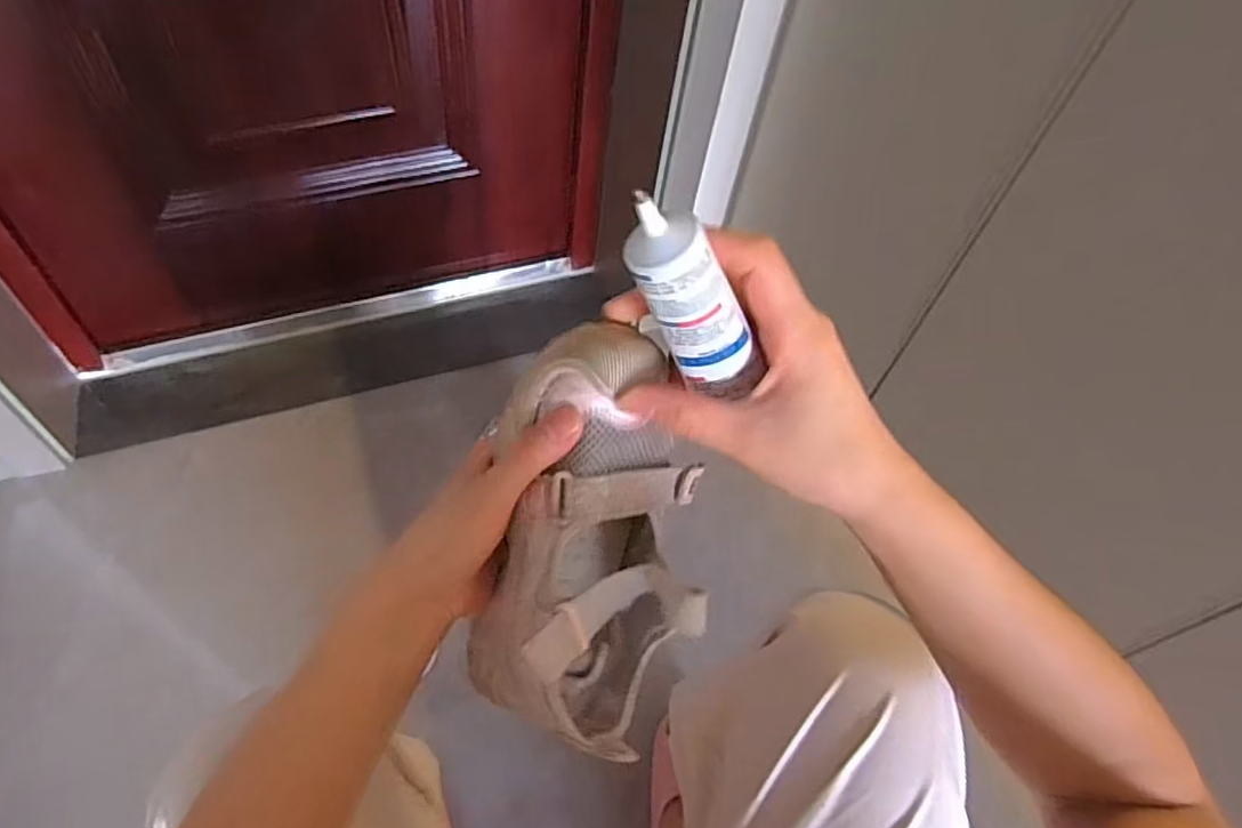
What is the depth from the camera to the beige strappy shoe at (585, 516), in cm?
33.4
